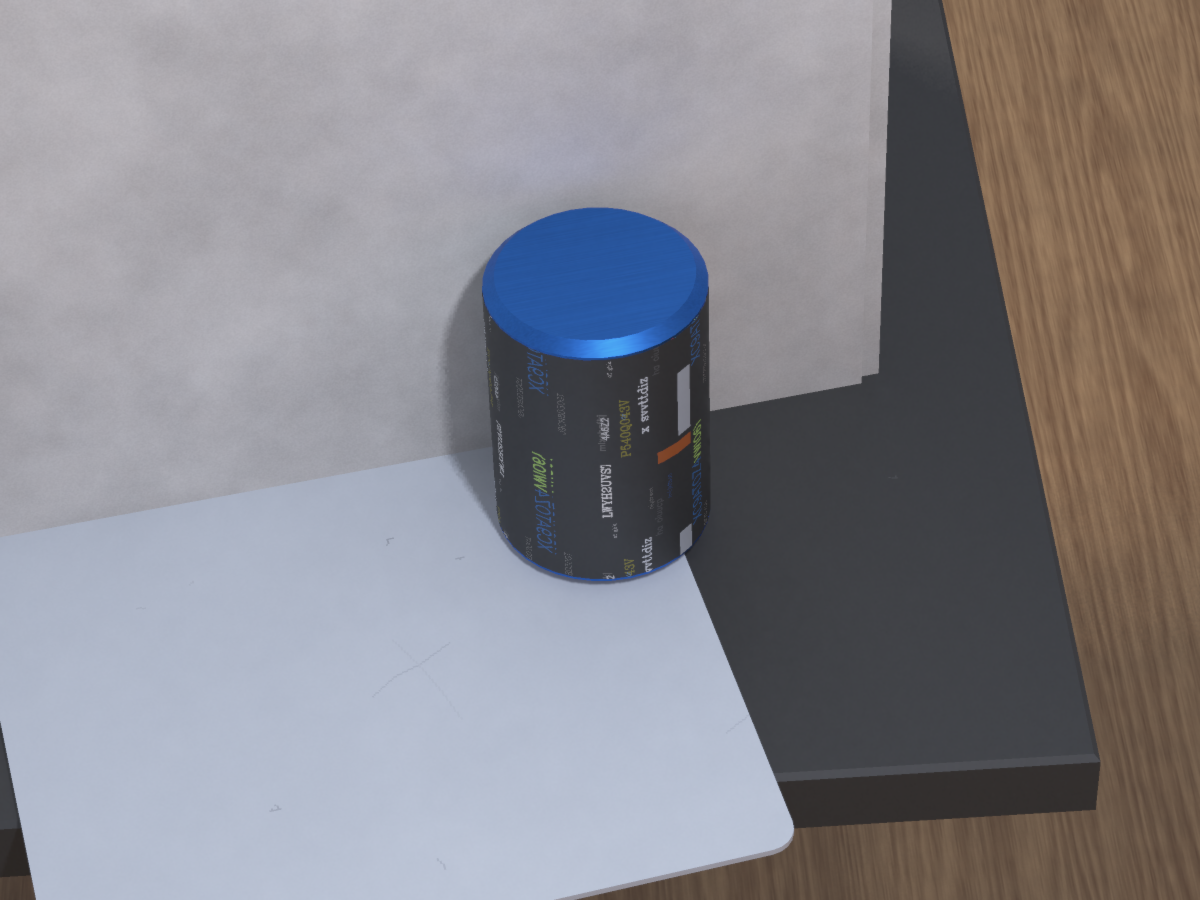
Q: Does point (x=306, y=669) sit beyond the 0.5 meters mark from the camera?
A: yes
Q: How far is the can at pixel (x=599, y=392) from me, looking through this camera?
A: 1.17 meters
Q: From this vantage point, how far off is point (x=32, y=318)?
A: 1.19 meters
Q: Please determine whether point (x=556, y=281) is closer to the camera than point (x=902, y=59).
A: yes
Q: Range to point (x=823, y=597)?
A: 1.23 meters
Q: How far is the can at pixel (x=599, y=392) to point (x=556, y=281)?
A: 0.04 meters
